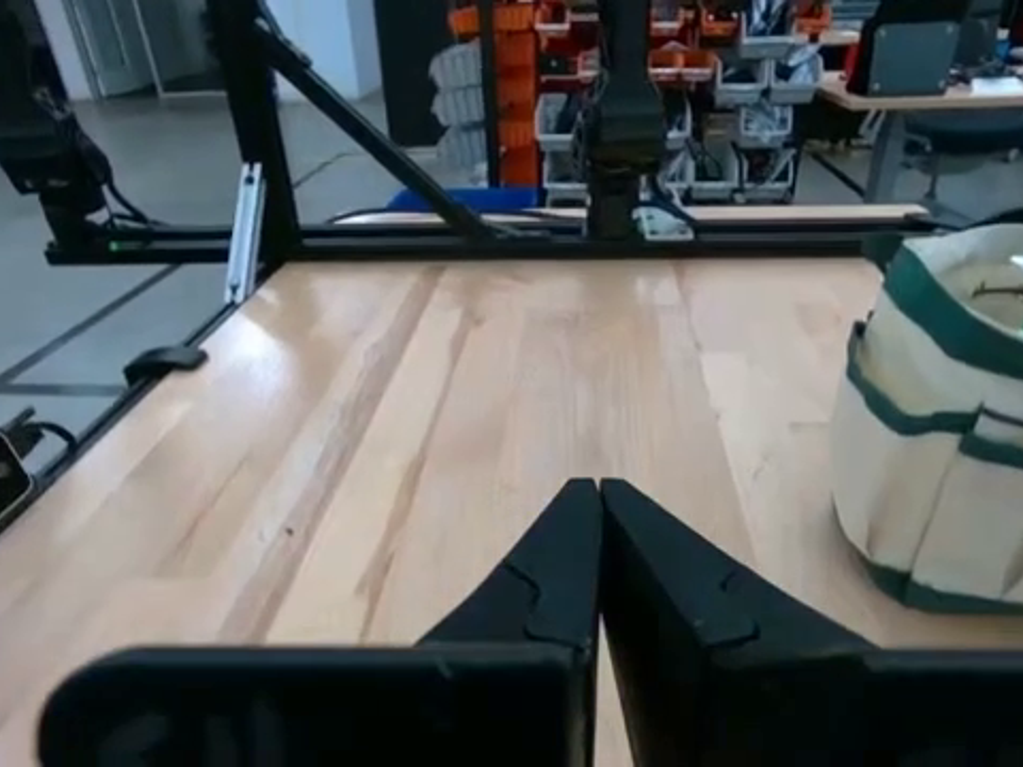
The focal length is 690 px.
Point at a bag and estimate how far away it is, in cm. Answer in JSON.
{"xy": [1002, 427], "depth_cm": 25.6}
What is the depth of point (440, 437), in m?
0.46
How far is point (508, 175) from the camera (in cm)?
276.8
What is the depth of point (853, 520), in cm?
33.0
